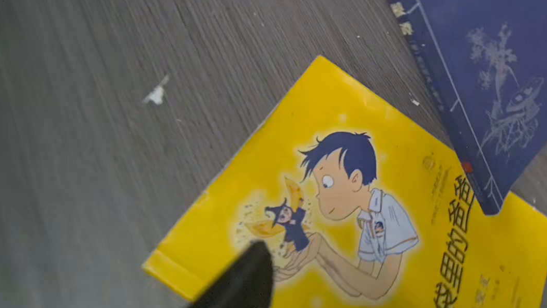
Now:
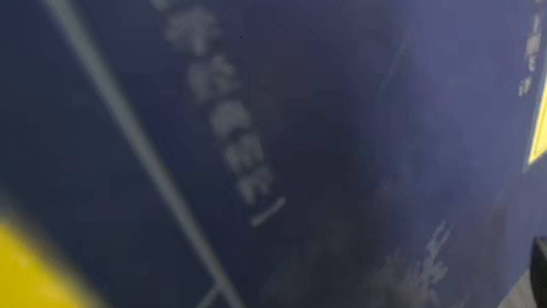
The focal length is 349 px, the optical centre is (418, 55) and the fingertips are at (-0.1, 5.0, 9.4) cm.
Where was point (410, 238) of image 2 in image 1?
[488, 24]
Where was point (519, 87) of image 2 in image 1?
out of view
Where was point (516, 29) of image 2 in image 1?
out of view
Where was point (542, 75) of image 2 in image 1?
out of view
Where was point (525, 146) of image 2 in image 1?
out of view
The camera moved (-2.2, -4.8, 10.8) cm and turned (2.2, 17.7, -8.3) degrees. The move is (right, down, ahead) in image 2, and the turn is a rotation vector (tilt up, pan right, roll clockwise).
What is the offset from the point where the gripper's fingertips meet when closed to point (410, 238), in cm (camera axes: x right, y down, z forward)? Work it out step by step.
Same point in image 1: (488, 24)
Lens distortion: small
Corrected for the turn = (488, 24) rotated by (-2.2, -17.7, 8.3) degrees = (382, 40)
Shift in y = 40 − 238 = -198 px
Pixels from centre = 40 − 55 = -15 px
Depth = (focal length × move down − pixels from centre × move ahead) / shift = (349 × (-4.8) − (-15) × 10.8) / (-198) = (-1675.2 − (-162)) / (-198) = -1513.2 / (-198) = 7.6 cm
Right of the camera ≈ -0.2 cm
Down from the camera ≈ 3.8 cm
Offset = (right, down, depth) − fingertips = (-0.2, 3.8, 7.6) − (-0.1, 5.0, 9.4) = (-0.1, -1.2, -1.8) cm
Between the fingers? no
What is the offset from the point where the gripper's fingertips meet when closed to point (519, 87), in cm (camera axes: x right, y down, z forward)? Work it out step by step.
Same point in image 1: out of view, so can't triangulate
Estimated depth ≈ 8.6 cm
Right of the camera = (x − centre x) × depth / focal length = (519 − 418) × 8.6 / 349 = 2.5 cm
Down from the camera = (y − centre y) × depth / focal length = (87 − 55) × 8.6 / 349 = 0.8 cm
Offset = (right, down, depth) − fingertips = (2.5, 0.8, 8.6) − (-0.1, 5.0, 9.4) = (2.6, -4.2, -0.8) cm
Between the fingers? no
